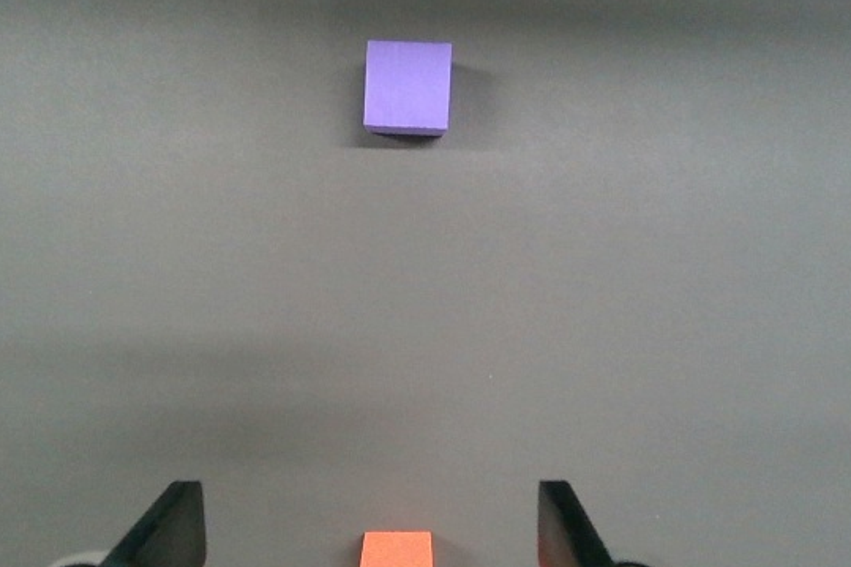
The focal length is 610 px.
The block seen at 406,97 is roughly 6.1 centimetres across.
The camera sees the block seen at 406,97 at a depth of 44.4 centimetres.
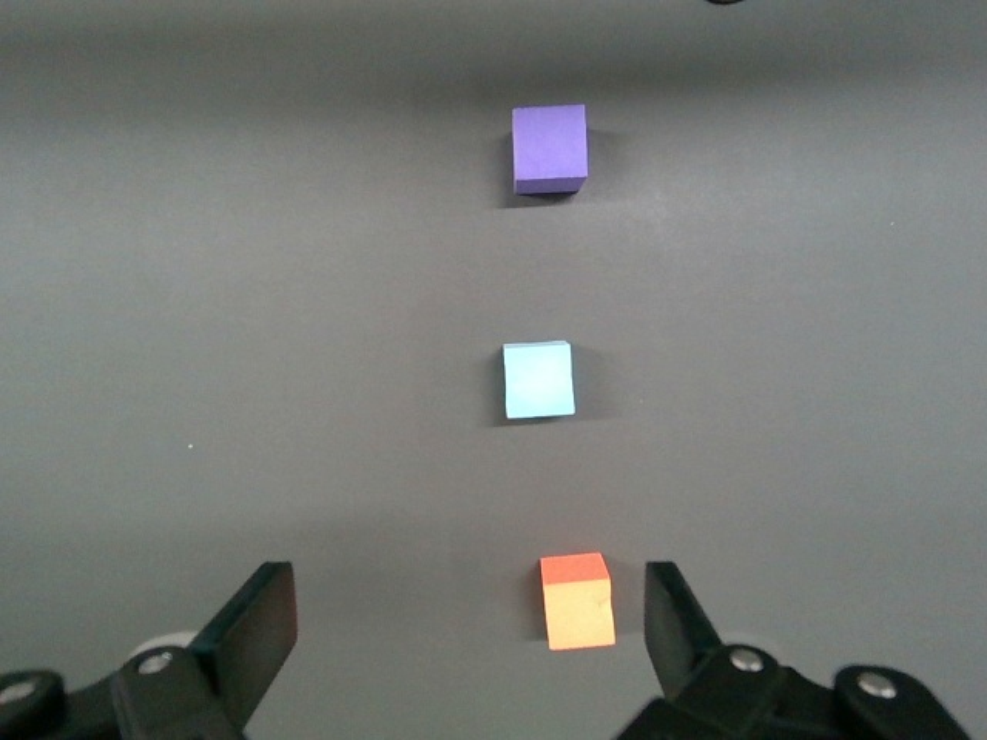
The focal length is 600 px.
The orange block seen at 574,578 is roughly 5.8 centimetres across.
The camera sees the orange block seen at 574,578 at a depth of 54.4 centimetres.
